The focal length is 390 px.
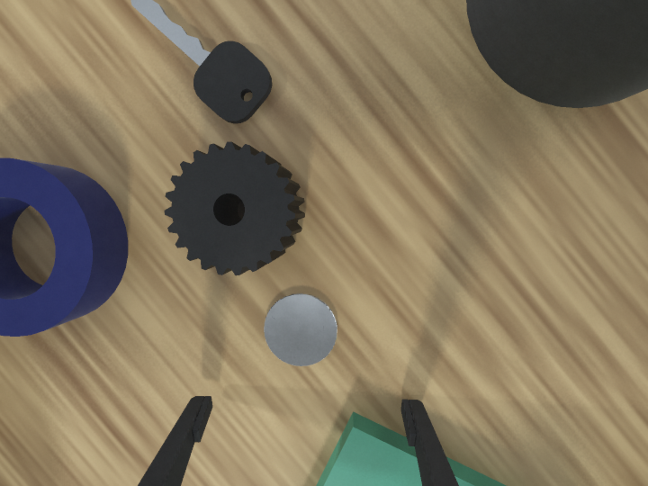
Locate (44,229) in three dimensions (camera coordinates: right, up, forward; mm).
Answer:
(-101, 5, 139)

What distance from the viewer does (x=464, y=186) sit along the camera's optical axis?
127mm

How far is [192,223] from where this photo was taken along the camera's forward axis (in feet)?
0.363

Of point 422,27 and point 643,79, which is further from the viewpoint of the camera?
point 422,27

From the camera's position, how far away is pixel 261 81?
0.412ft

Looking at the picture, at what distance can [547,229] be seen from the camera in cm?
12.6

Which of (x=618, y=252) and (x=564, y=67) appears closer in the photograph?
(x=564, y=67)

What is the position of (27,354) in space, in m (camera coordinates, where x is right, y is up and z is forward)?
(-0.110, -0.041, 0.143)

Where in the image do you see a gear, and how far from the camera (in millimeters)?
[217,209], 113 millimeters

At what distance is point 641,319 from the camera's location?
4.98 inches

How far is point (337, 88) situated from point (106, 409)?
0.142 m

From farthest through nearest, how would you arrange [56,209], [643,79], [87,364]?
[87,364] → [56,209] → [643,79]

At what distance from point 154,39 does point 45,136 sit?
52 mm

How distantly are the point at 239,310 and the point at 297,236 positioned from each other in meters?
0.033

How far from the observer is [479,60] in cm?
12.4

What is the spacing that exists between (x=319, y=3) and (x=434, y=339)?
118mm

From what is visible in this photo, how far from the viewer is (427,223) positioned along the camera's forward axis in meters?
0.129

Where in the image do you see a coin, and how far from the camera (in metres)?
[301,329], 0.133 metres

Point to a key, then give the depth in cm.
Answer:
(217, 68), 12.6 cm

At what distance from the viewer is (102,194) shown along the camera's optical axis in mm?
132
